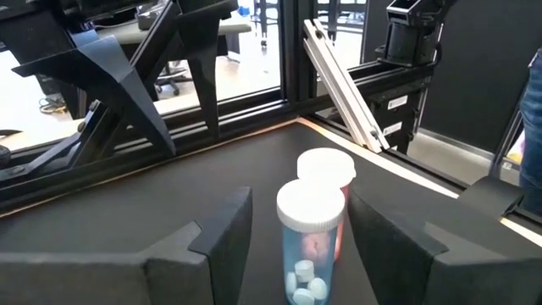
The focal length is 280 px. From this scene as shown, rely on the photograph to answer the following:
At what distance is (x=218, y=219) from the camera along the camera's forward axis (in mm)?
77

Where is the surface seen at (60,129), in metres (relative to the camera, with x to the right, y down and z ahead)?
(-0.253, -0.031, 0.323)

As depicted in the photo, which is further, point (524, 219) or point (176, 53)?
point (176, 53)

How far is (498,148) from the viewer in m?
1.710

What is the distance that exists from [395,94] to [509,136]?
5.861ft

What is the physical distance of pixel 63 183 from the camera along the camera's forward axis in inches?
8.57

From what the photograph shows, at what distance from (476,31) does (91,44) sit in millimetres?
2028

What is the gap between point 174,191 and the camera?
216mm

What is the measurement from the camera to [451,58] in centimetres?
170.4

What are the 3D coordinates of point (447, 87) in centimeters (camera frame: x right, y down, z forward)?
(114.5, -44.4, 178.6)

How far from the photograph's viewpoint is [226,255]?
2.83 inches

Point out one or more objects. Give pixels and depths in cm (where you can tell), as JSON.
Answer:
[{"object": "clear blue bottle", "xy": [311, 246]}, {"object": "red bottle", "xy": [329, 173], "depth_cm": 12.4}]

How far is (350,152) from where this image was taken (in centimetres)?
25.2

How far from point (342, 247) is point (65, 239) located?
0.178m

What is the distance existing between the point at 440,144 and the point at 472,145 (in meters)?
0.185

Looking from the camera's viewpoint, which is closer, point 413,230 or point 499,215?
point 413,230

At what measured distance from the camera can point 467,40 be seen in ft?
5.279

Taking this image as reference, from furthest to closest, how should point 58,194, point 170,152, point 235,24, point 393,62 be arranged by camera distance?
point 235,24 → point 393,62 → point 58,194 → point 170,152
